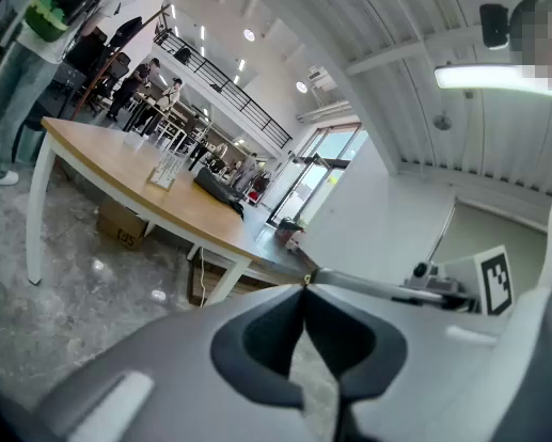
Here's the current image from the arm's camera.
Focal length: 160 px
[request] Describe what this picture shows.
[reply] A tilted wide-angle view past a gripper's dark fingers shows a wooden-topped table with white legs in a large bright room, with people and desks in the background.
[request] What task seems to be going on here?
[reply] The gripper seems to be held near a table with a few items on it, but it isn't holding anything, so the exact task isn't clear.
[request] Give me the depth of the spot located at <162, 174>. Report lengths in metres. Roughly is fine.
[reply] about 0.6 m
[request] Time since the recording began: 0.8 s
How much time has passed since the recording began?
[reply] 0.8 seconds have passed since the recording began.
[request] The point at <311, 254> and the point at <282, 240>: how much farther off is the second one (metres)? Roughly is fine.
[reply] about 0.6 m
